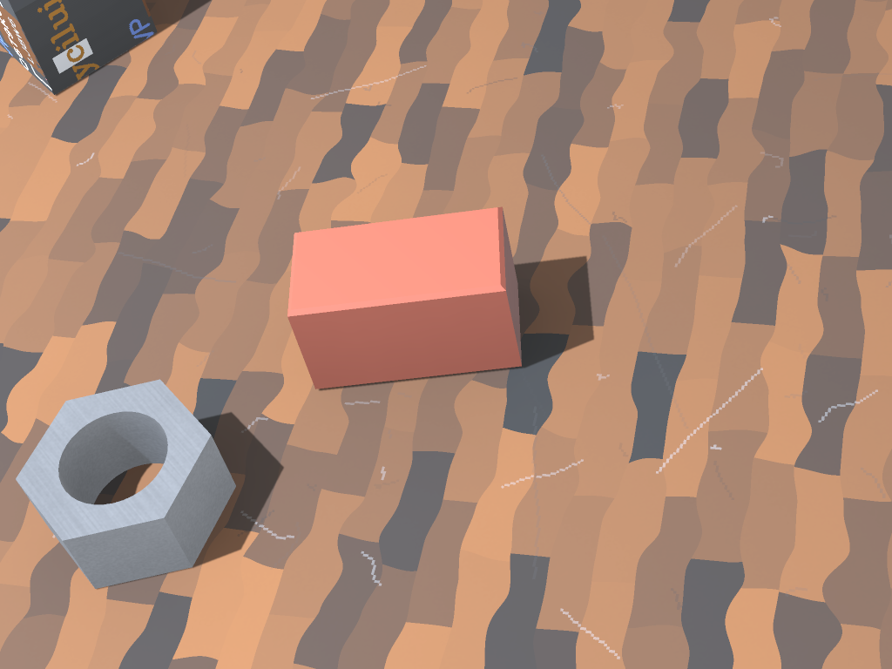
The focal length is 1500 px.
> Let me know the depth of the point at (402, 217). Answer in a sentence.
The point at (402, 217) sits 391mm from the camera.
> So how far is the nut seen at (111, 449) from the block seen at (405, 299)? Answer in a sentence.
Measured in 3D, the distance from the nut seen at (111, 449) to the block seen at (405, 299) is 77mm.
> delta depth the point at (702, 13) vs the block seen at (405, 299)? Answer in a sentence.
From the camera, the point at (702, 13) is more distant than the block seen at (405, 299) by 89mm.
> Estimate the camera's range to the nut seen at (111, 449). Answer in a sentence.
As far as I can tell, the nut seen at (111, 449) is 346mm from the camera.
> In this picture, how far from the camera is the point at (81, 382)? Answer in a sentence.
The distance between the lens and the point at (81, 382) is 373mm.
> Length of the straight line joining the point at (402, 217) and the point at (702, 13)? Answer in a sentence.
The point at (402, 217) and the point at (702, 13) sit about 108mm from each other.
